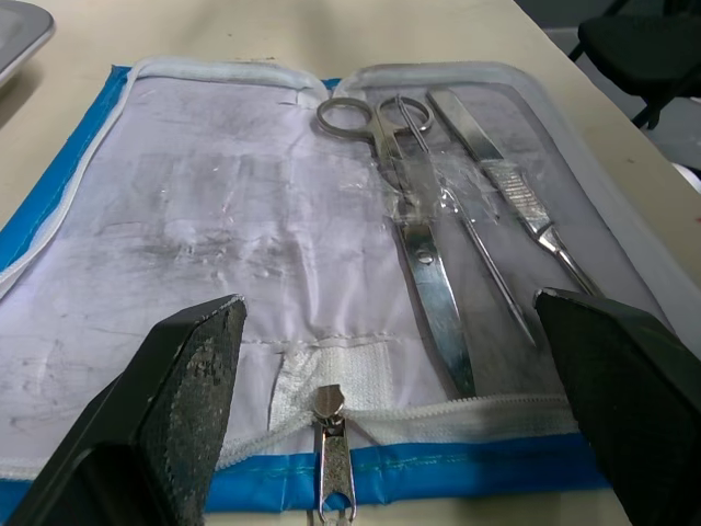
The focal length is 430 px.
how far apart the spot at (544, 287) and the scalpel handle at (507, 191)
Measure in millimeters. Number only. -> 43
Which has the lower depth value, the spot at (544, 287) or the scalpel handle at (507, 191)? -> spot at (544, 287)
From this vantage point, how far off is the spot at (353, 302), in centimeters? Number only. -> 10.4
